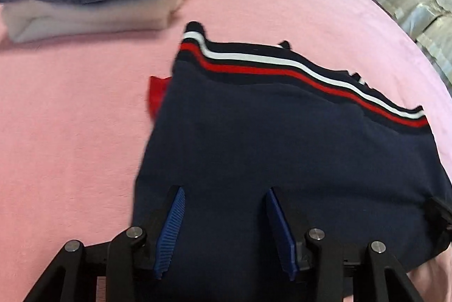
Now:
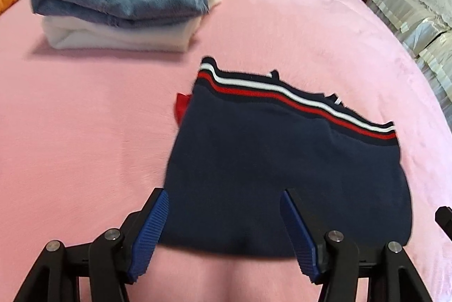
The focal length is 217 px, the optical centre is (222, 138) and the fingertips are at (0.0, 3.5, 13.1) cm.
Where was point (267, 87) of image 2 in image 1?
[276, 62]
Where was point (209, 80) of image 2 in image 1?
[195, 54]
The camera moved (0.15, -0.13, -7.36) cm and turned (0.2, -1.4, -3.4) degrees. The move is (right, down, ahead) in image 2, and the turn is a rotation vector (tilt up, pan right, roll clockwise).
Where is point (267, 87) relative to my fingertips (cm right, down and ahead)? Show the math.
In image 1: (276, 62)
Lens distortion: too large to triangulate
Depth ≈ 23.6 cm
Right of the camera ≈ 5.0 cm
Down from the camera ≈ -5.7 cm
From the fingertips = (right, down, depth) − fingertips = (5.0, -5.7, 23.6) − (0.0, 3.5, 13.1) = (5.0, -9.2, 10.5) cm
Between the fingers? no
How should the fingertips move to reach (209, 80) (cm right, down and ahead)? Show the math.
In image 1: (195, 54)
Lens distortion: too large to triangulate
Depth ≈ 22.8 cm
Right of the camera = (x − centre x) × depth / focal length = (209 − 222) × 22.8 / 217 = -1.4 cm
Down from the camera = (y − centre y) × depth / focal length = (80 − 138) × 22.8 / 217 = -6.1 cm
From the fingertips = (right, down, depth) − fingertips = (-1.4, -6.1, 22.8) − (0.0, 3.5, 13.1) = (-1.4, -9.6, 9.7) cm
Between the fingers? no
